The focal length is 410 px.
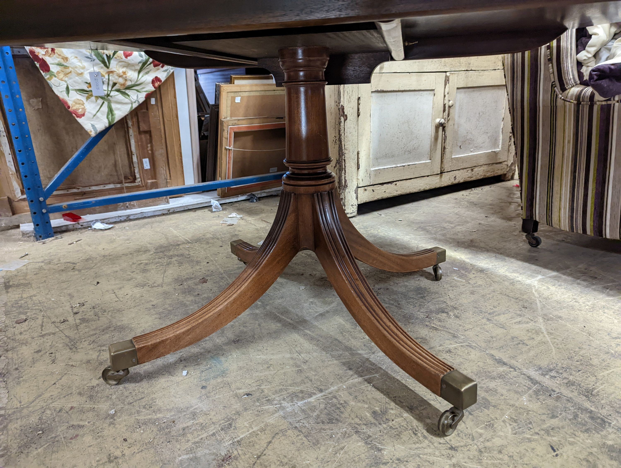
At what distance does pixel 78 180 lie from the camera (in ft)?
7.51

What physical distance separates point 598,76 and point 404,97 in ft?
3.75

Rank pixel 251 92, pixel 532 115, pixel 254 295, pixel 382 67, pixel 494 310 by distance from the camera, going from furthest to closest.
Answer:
pixel 251 92
pixel 382 67
pixel 532 115
pixel 494 310
pixel 254 295

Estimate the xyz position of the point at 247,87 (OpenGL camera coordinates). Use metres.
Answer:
(-0.38, 0.90, -2.51)

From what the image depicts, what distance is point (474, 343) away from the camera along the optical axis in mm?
975

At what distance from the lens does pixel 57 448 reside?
0.70 meters

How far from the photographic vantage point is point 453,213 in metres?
2.13

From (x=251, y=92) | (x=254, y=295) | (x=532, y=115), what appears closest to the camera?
(x=254, y=295)

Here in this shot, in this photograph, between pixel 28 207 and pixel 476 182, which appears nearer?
pixel 28 207

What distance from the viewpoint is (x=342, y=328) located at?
1.06 m

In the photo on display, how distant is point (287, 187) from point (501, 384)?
2.11ft

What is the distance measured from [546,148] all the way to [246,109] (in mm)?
1710

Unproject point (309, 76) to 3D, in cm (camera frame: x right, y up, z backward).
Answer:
(0, 36, -92)

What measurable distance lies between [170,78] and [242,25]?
215 cm

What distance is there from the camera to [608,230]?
1.28 metres

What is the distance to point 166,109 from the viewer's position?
7.95 feet

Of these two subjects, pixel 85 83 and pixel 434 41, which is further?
pixel 85 83

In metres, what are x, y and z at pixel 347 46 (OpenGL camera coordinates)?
(0.09, 0.43, -0.94)

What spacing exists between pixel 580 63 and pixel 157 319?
59.3 inches

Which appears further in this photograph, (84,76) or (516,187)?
(516,187)

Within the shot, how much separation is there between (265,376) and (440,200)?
6.03ft

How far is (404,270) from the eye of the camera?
1233 mm

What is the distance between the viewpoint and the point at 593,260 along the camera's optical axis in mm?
1465
